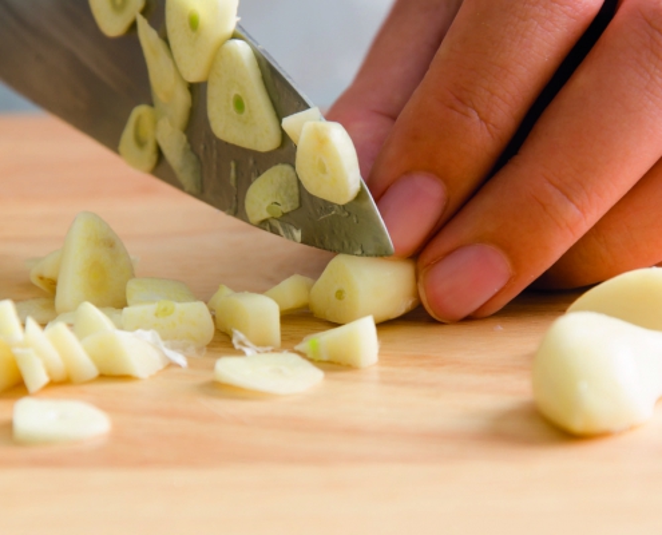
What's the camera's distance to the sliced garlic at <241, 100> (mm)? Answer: roughly 228 mm
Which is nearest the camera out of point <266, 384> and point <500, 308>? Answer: point <266, 384>
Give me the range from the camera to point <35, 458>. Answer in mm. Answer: roughly 186 mm
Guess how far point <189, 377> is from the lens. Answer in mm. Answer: roughly 211 mm
